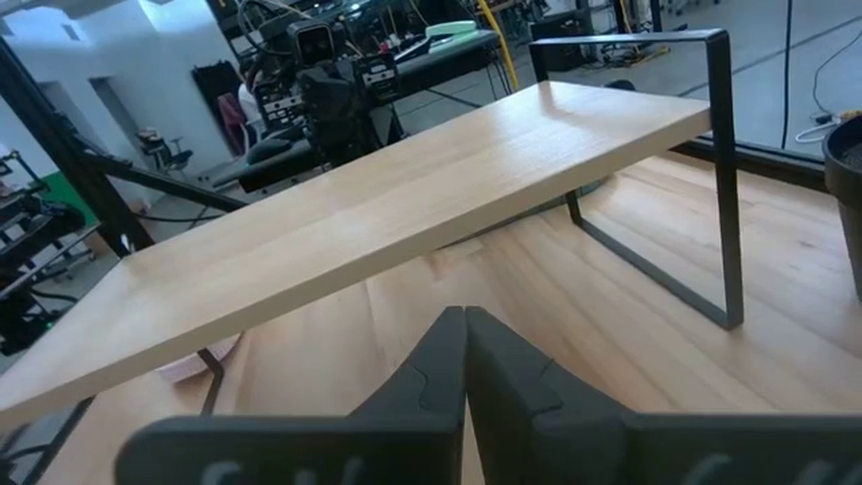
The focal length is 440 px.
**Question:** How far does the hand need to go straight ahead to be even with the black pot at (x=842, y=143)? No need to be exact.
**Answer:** about 16 cm

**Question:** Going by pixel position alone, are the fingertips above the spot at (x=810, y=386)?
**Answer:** yes

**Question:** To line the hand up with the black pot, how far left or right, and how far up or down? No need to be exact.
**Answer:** right by 23 cm, then up by 2 cm

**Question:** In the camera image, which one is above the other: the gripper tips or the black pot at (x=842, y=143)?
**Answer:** the black pot at (x=842, y=143)

